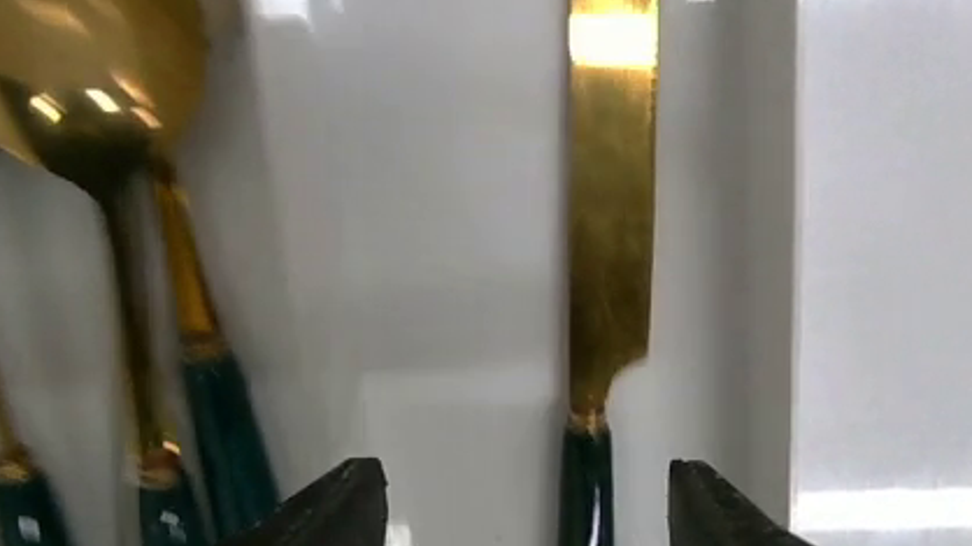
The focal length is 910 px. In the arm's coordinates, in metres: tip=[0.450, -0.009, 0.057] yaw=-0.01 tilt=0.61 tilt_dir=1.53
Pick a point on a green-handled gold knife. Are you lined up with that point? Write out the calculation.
Green-handled gold knife: at (612, 1)
Spot straight below the gripper: (523, 409)
Error right in the image ~ 0.016 m
Error up in the image ~ 0.076 m
Image right, in the arm's axes = (cos(yaw), sin(yaw)) = (cos(-0.01), sin(-0.01)) = (1.000, -0.010)
Image up, in the arm's axes = (-sin(yaw), cos(yaw)) = (0.010, 1.000)
Move = error right * image right + error up * image up = 0.016 * (1.000, -0.010) + 0.076 * (0.010, 1.000) = (0.017, 0.076) m
New position = tip + move = (0.450, -0.009) + (0.017, 0.076) = (0.467, 0.067) m
Distance to move = sqrt(0.017**2 + 0.076**2) = 0.078 m
Lined up (within 0.02 m)? 0.078 >= 0.02, so no
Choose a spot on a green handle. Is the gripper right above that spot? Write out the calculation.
Green handle: at (587, 519)
Spot straight below the gripper: (523, 409)
Error right in the image ~ 0.012 m
Error up in the image ~ -0.022 m
Image right, in the arm's axes = (cos(yaw), sin(yaw)) = (cos(-0.01), sin(-0.01)) = (1.000, -0.010)
Image up, in the arm's axes = (-sin(yaw), cos(yaw)) = (0.010, 1.000)
Move = error right * image right + error up * image up = 0.012 * (1.000, -0.010) + (-0.022) * (0.010, 1.000) = (0.012, -0.022) m
New position = tip + move = (0.450, -0.009) + (0.012, -0.022) = (0.462, -0.031) m
Distance to move = sqrt(0.012**2 + (-0.022)**2) = 0.025 m
Lined up (within 0.02 m)? 0.025 >= 0.02, so no
